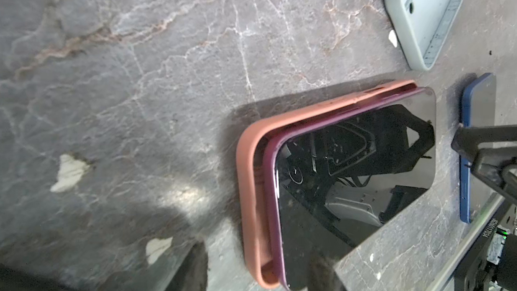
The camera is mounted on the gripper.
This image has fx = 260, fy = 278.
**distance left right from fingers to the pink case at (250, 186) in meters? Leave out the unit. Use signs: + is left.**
+0.002

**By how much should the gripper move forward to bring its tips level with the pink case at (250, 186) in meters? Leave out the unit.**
0.021

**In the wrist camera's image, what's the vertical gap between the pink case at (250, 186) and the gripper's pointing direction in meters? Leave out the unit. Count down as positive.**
-0.013

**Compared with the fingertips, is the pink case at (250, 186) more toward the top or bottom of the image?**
top

